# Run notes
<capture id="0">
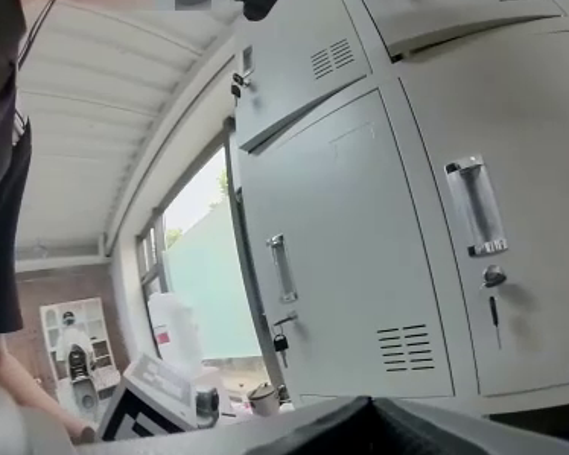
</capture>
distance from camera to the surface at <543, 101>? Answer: The depth at the surface at <543, 101> is 14.3 centimetres.
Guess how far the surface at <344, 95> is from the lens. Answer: Looking through the camera, the surface at <344, 95> is about 33.0 centimetres away.
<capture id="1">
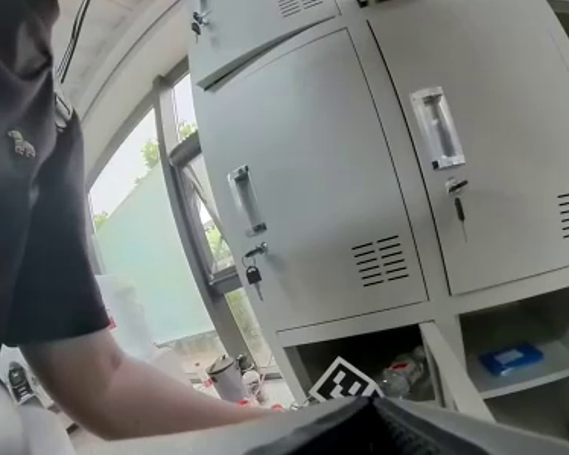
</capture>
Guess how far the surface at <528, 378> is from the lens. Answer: From the look of it, the surface at <528, 378> is 20.2 centimetres from the camera.
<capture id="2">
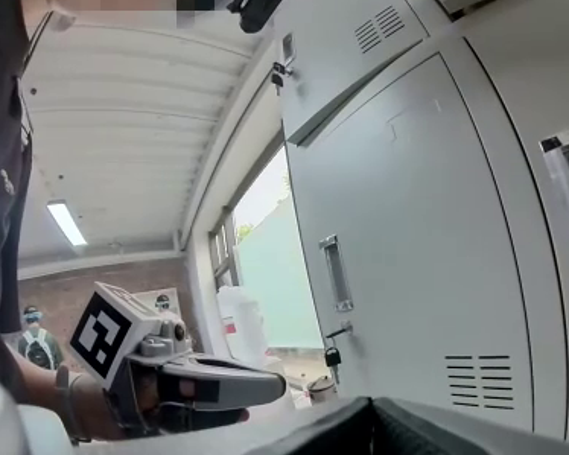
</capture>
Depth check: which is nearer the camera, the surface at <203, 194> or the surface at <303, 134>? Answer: Of the surface at <203, 194> and the surface at <303, 134>, nearest the camera position is the surface at <303, 134>.
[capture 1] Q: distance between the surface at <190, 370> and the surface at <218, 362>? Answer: The distance separating the surface at <190, 370> and the surface at <218, 362> is roughly 68.1 centimetres.
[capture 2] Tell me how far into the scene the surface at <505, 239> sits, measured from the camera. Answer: The distance from the camera to the surface at <505, 239> is 13.2 centimetres.
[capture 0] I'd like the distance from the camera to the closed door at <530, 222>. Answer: The closed door at <530, 222> lies at roughly 14.6 centimetres from the camera.
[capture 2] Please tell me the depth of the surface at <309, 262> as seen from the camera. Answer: The surface at <309, 262> is at a depth of 37.5 centimetres.
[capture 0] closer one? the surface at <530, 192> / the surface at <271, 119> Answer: Of the two, the surface at <530, 192> and the surface at <271, 119>, the one nearest the camera is the surface at <530, 192>.
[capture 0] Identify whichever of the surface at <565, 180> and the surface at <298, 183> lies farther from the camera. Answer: Comparing how far the surface at <565, 180> and the surface at <298, 183> are from the camera, the farther is the surface at <298, 183>.
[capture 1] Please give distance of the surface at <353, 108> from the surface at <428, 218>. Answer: Between the surface at <353, 108> and the surface at <428, 218>, the distance is 18.0 centimetres.
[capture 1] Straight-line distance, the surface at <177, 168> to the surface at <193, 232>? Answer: A string stretched from the surface at <177, 168> to the surface at <193, 232> would measure 42.1 centimetres.
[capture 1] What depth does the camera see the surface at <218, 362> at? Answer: The surface at <218, 362> sits 128.4 centimetres from the camera.
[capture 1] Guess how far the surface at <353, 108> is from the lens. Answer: The surface at <353, 108> is at a depth of 30.2 centimetres.
